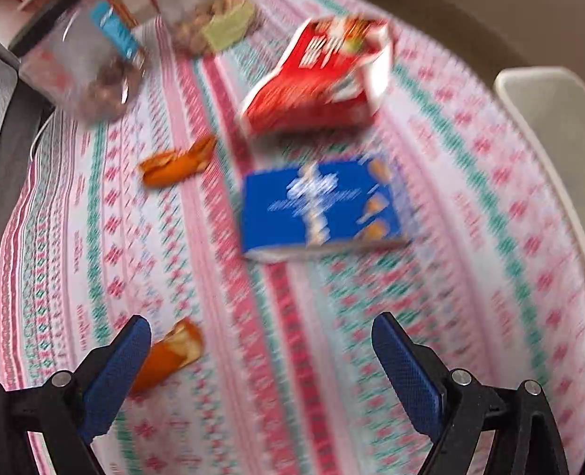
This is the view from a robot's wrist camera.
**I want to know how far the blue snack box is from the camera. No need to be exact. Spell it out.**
Seventeen centimetres

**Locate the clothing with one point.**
Not in the image

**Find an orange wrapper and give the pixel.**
(178, 161)

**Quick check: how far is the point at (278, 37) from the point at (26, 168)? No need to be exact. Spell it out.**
Eighty-seven centimetres

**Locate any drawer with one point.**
Drawer not visible

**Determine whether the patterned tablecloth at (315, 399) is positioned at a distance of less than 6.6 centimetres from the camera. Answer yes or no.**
No

